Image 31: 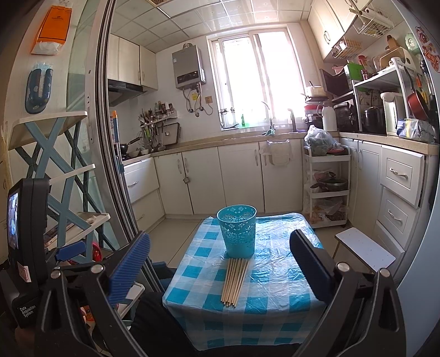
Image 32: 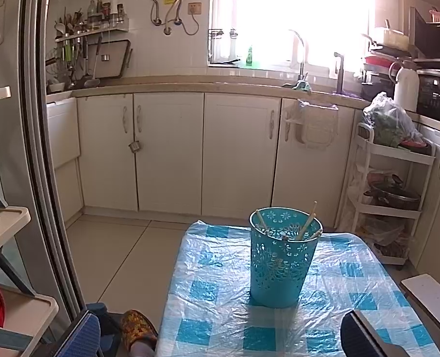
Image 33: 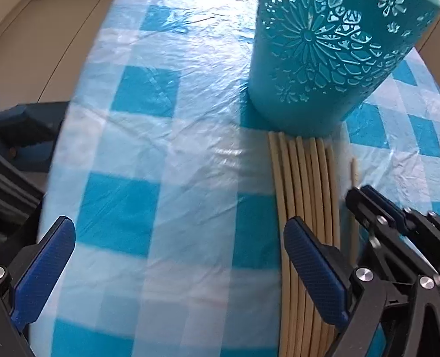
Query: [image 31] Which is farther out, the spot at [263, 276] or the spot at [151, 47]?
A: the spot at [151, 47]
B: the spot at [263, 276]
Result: A
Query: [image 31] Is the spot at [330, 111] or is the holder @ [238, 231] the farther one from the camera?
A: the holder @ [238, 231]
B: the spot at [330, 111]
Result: B
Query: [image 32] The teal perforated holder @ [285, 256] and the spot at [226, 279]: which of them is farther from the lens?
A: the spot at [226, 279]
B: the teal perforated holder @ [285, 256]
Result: A
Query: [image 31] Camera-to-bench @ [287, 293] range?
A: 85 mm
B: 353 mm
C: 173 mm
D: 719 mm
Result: B
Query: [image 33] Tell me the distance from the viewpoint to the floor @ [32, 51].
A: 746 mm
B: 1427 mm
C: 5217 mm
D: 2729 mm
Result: A
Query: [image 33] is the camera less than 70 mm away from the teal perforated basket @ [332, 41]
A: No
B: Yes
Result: A
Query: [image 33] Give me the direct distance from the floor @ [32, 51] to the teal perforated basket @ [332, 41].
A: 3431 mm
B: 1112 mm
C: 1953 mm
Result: B
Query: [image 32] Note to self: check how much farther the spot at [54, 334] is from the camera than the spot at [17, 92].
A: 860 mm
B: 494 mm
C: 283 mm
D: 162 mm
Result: D
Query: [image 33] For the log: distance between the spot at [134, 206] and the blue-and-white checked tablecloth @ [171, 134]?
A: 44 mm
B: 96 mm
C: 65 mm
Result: C
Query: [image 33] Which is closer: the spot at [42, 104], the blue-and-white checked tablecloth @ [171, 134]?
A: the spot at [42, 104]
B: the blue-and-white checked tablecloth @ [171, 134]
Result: B
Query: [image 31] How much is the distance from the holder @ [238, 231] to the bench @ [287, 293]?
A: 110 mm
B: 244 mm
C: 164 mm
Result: B
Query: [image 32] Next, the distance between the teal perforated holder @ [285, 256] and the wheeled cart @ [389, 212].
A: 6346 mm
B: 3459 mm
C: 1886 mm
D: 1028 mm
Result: D
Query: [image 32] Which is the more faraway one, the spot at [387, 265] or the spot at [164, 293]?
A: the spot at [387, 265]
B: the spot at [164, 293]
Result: A
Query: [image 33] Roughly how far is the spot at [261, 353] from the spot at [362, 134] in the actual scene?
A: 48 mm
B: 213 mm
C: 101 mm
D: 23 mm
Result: B
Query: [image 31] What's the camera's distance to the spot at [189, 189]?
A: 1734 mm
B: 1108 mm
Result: A
